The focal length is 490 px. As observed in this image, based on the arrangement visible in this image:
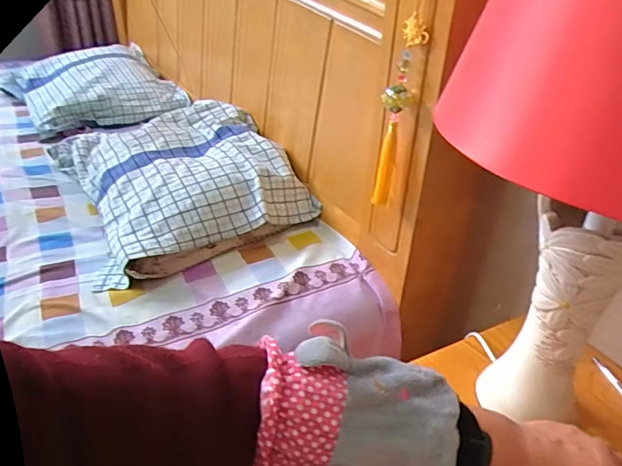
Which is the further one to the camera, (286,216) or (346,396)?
(286,216)

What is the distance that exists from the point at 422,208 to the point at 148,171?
19.82 inches

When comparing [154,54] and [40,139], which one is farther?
[154,54]

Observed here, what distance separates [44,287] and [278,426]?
1.942ft

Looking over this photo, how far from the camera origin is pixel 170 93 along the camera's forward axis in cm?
136.9

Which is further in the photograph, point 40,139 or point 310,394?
point 40,139

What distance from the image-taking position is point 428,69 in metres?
0.602

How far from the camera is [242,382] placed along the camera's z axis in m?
0.336

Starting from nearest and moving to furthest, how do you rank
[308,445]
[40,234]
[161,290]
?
[308,445], [161,290], [40,234]

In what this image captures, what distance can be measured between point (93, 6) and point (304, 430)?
201.6cm

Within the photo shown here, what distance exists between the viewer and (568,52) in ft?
0.995

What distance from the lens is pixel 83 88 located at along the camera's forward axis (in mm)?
1295

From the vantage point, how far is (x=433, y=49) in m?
0.588

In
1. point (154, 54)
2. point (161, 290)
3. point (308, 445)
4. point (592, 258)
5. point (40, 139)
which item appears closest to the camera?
point (308, 445)

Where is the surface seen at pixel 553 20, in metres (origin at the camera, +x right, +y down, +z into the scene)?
(0.151, -0.132, 0.302)

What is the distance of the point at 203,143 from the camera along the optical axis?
100.1cm

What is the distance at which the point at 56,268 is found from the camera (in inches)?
31.69

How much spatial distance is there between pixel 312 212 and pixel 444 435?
23.82 inches

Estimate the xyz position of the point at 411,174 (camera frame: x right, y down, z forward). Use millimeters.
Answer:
(136, -79, 661)

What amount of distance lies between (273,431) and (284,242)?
1.815 ft

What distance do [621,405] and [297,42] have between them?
799mm

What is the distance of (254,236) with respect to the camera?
858mm

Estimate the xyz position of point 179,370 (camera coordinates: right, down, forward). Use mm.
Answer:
(-86, 90, 318)
